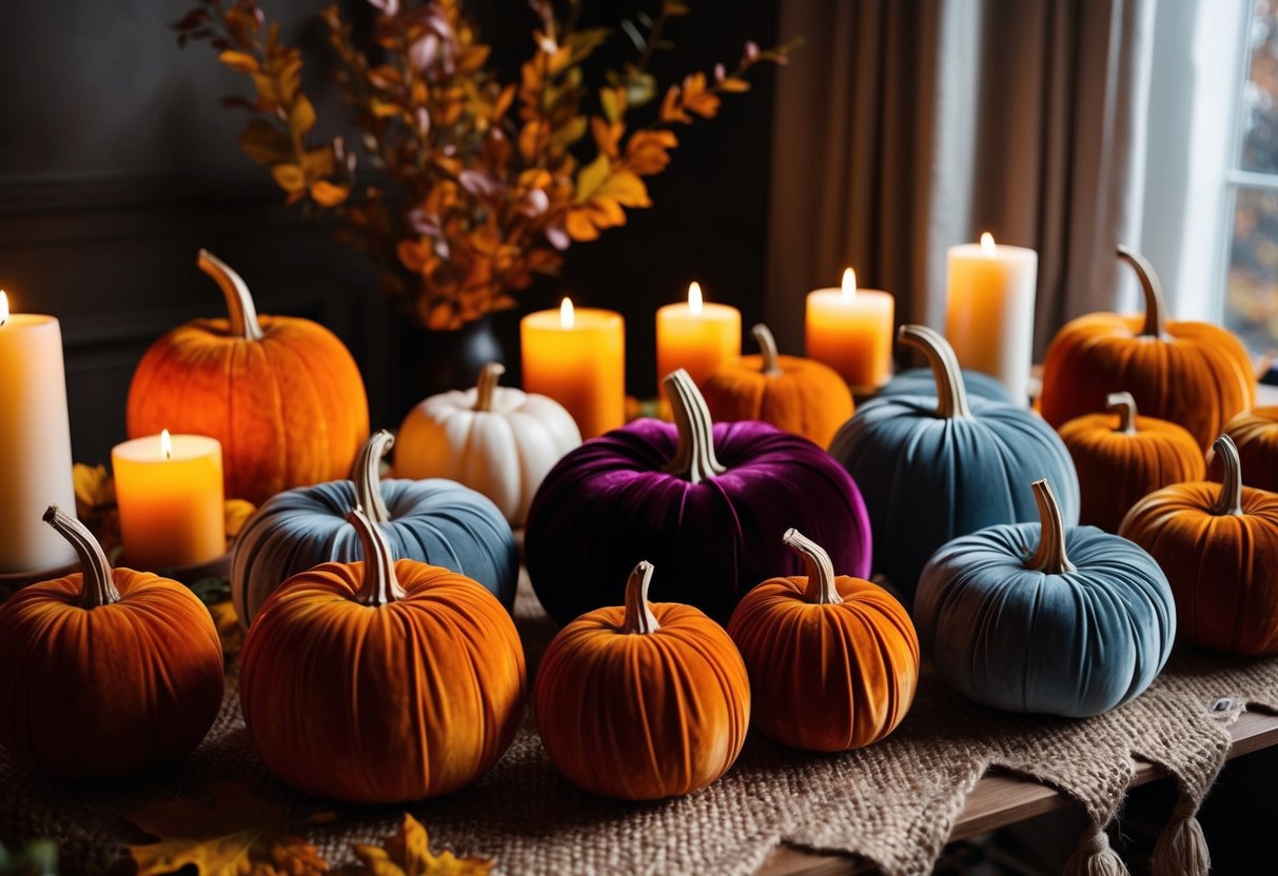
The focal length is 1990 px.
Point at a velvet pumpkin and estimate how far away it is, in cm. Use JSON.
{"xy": [685, 510], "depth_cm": 125.6}
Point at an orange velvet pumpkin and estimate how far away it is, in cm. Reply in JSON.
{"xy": [381, 677], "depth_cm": 109.9}
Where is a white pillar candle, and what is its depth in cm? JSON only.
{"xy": [994, 311], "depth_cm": 161.6}
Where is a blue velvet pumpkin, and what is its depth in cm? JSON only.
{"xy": [397, 515], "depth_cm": 130.0}
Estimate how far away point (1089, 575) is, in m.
1.20
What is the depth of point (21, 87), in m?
2.00
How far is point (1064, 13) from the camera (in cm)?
194.4
